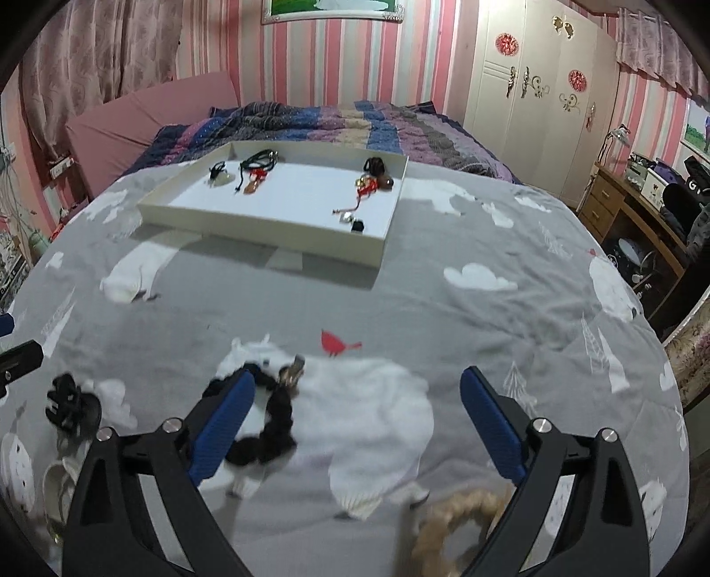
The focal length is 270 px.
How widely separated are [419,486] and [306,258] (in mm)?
212

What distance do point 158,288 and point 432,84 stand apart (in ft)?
9.58

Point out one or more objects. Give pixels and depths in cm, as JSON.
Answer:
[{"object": "striped quilt", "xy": [355, 120], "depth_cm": 141.4}, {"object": "white tray", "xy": [262, 224], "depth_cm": 24.4}]

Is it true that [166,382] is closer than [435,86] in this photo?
Yes

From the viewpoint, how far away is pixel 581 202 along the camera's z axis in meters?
1.93

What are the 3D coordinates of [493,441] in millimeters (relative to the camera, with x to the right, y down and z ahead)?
(46, 50, 74)

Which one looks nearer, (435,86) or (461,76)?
(461,76)

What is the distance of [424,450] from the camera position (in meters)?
0.14

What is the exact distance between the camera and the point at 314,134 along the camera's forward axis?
1234 millimetres

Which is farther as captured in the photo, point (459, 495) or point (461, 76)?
point (461, 76)

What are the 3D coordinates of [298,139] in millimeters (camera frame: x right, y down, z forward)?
(-291, -774, 1219)

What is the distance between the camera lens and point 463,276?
252mm

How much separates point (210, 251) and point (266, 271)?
0.250 feet

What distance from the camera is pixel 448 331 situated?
0.682 feet

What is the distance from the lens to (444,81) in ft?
6.62

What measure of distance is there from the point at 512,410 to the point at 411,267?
19.1 centimetres

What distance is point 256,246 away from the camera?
0.869 feet

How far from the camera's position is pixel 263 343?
19.0 centimetres
